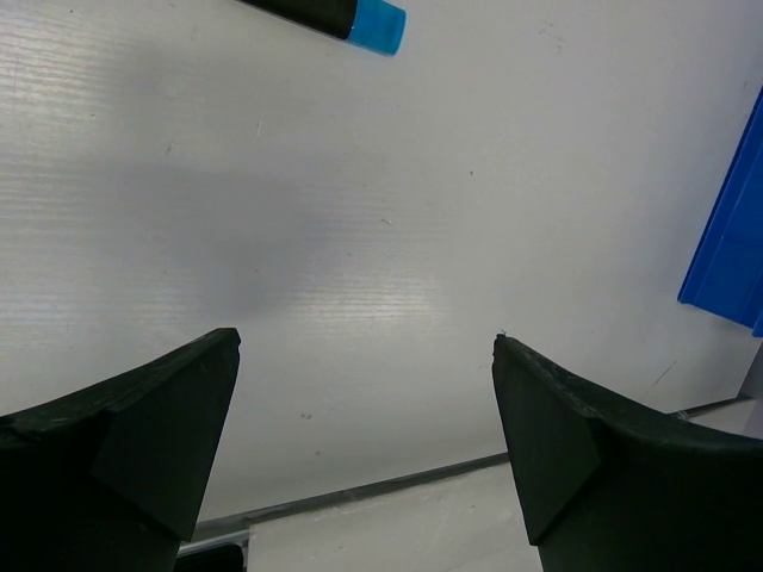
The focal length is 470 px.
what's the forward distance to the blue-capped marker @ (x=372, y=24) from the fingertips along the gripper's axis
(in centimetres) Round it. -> Approximately 20 centimetres
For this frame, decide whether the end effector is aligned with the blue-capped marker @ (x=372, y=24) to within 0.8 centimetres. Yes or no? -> No
